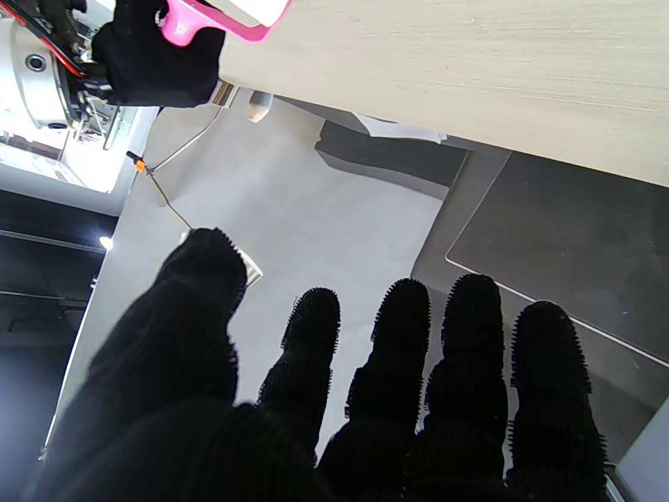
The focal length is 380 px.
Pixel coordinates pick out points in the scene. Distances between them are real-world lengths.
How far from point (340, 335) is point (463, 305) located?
49.2 centimetres

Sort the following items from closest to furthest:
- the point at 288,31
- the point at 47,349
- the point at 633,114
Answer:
the point at 633,114 < the point at 288,31 < the point at 47,349

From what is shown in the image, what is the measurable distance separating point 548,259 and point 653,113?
232 mm

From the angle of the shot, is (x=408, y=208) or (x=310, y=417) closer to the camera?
(x=310, y=417)

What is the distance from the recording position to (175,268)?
0.077 m

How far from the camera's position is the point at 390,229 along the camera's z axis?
61.3cm

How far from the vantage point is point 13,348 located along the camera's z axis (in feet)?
11.791

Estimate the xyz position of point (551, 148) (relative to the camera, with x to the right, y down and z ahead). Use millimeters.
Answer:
(217, -102, 375)

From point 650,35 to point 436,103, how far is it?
231mm

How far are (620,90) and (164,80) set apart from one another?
1.106 feet

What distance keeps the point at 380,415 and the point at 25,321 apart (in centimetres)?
508.2

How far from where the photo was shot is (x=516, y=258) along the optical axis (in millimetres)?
470

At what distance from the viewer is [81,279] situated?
17.082ft

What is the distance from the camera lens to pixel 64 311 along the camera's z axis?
453.5cm

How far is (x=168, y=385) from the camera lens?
0.062m

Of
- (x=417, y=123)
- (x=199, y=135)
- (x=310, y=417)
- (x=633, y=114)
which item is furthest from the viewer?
(x=199, y=135)

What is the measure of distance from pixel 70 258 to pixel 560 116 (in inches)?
253.53

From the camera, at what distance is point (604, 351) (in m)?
0.387

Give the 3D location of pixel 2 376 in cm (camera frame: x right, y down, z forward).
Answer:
(-284.0, 107.1, 327.4)

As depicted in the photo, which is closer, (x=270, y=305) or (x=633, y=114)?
(x=633, y=114)

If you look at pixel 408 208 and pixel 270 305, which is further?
pixel 270 305

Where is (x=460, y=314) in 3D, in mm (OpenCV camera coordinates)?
(40, 20, 119)

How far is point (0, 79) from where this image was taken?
0.891 ft
